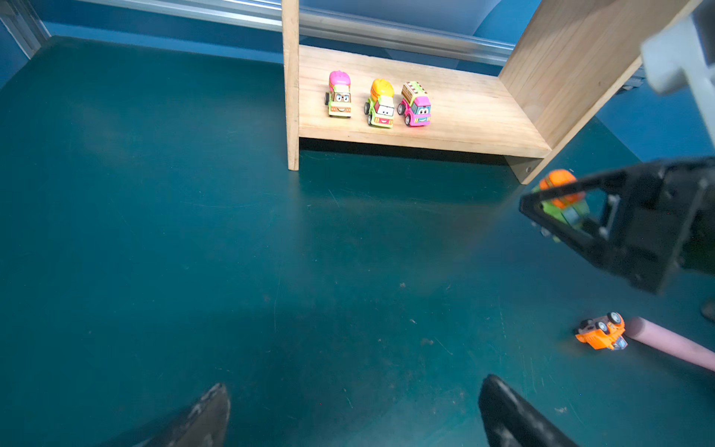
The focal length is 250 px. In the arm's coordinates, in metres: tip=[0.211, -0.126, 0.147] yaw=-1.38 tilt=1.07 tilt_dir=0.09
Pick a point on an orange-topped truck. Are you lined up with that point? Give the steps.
Orange-topped truck: at (557, 179)
Going straight down, the gripper lands at: (318, 411)
Gap right in the picture ≈ 0.171 m
Gap up in the picture ≈ 0.144 m
Picture right, in the arm's axes = (cos(yaw), sin(yaw)) = (cos(-1.38), sin(-1.38)) = (0.190, -0.982)
Picture up, in the arm's axes = (-sin(yaw), cos(yaw)) = (0.982, 0.190)
Move = gap right × picture right + gap up × picture up = 0.171 × (0.190, -0.982) + 0.144 × (0.982, 0.190) = (0.174, -0.141) m
Target = tip + move = (0.211, -0.126) + (0.174, -0.141) = (0.385, -0.267) m
Length of the move = √(0.174² + (-0.141)²) = 0.224 m
Lined up (within 0.02 m)? 0.224 ≥ 0.02, so no
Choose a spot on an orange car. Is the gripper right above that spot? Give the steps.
Orange car: at (602, 331)
Going straight down, the gripper lands at: (318, 411)
Gap right in the picture ≈ 0.300 m
Gap up in the picture ≈ 0.068 m
Picture right, in the arm's axes = (cos(yaw), sin(yaw)) = (cos(-1.38), sin(-1.38)) = (0.190, -0.982)
Picture up, in the arm's axes = (-sin(yaw), cos(yaw)) = (0.982, 0.190)
Move = gap right × picture right + gap up × picture up = 0.300 × (0.190, -0.982) + 0.068 × (0.982, 0.190) = (0.124, -0.282) m
Target = tip + move = (0.211, -0.126) + (0.124, -0.282) = (0.335, -0.408) m
Length of the move = √(0.124² + (-0.282)²) = 0.308 m
Lined up (within 0.02 m)? 0.308 ≥ 0.02, so no
